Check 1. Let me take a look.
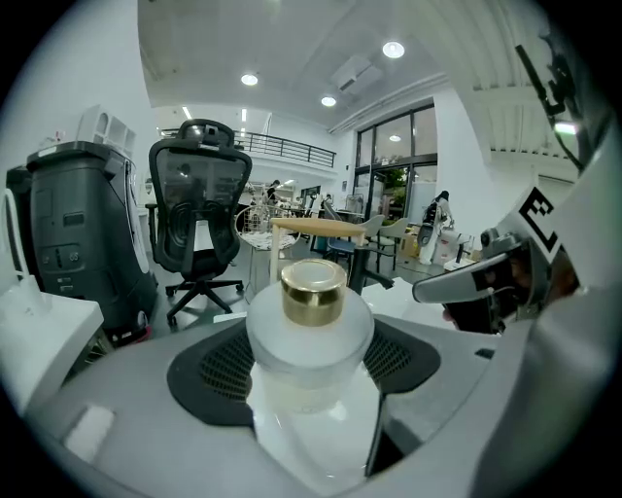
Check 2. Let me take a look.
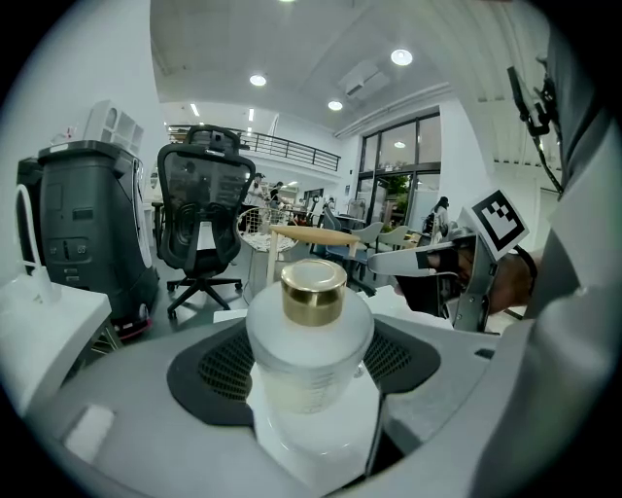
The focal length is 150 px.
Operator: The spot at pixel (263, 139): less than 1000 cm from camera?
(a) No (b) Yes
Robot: b
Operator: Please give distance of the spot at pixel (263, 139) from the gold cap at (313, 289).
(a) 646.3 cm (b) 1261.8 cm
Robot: a
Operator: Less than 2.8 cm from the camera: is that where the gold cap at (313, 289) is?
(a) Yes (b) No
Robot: b
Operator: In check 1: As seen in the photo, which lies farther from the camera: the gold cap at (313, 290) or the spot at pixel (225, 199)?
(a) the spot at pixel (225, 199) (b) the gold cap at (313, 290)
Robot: a
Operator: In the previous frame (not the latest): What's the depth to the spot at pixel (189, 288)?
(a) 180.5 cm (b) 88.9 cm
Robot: b
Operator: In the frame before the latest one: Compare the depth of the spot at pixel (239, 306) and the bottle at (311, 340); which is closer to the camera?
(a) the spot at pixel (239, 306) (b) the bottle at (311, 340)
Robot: b
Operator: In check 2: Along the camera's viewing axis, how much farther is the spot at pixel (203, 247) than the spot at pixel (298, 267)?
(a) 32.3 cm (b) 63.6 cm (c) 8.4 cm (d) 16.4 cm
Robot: b
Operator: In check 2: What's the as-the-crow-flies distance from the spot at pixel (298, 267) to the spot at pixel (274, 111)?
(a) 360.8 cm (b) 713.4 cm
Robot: b
